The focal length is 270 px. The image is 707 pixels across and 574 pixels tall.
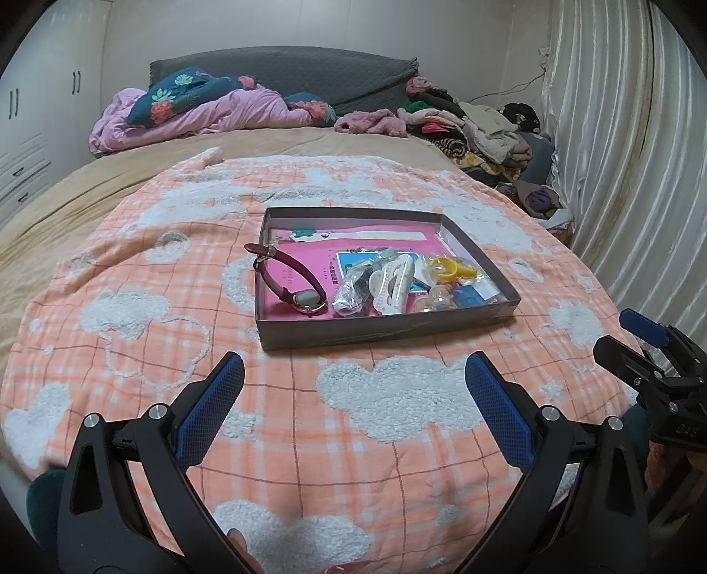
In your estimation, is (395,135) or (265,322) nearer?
(265,322)

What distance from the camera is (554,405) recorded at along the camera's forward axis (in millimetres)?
215

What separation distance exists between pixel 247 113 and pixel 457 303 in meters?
1.429

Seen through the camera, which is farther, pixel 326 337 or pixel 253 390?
pixel 326 337

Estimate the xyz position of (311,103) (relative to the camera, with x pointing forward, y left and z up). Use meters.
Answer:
(1.308, 0.234, 1.019)

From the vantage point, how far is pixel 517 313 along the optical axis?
0.320 metres

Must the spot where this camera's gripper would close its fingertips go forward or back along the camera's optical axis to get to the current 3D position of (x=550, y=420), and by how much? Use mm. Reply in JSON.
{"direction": "back", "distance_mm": 73}

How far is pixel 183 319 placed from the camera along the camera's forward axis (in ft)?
0.792

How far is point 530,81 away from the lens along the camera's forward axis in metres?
1.371

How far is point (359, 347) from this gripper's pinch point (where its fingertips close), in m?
0.129

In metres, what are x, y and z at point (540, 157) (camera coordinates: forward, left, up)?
(1.459, -1.347, 0.885)

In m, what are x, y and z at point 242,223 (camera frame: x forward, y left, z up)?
(0.396, 0.172, 0.091)

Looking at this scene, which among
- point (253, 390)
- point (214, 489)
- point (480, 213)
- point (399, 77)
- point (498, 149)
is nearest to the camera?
point (214, 489)

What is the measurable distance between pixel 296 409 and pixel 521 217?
0.721 m

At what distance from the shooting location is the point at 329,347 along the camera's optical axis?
0.251 m

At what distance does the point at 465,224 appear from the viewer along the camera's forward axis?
527 mm

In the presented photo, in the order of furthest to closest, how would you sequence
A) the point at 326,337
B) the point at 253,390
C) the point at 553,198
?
the point at 553,198 > the point at 326,337 > the point at 253,390

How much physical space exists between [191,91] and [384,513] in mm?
1705

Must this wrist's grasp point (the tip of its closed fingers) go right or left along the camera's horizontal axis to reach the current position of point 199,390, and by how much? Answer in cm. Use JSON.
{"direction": "left", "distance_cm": 5.1}

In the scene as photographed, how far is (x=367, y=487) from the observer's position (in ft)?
0.521

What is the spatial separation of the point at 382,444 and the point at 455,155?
1.740m

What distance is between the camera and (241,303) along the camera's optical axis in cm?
27.8

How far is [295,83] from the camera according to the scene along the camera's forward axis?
157.3 cm

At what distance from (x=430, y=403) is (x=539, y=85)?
2.367m

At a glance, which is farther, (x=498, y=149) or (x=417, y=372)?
(x=498, y=149)

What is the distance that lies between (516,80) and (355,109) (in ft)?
4.780

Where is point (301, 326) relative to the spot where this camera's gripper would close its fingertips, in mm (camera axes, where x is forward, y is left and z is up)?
(95, 43, -3)
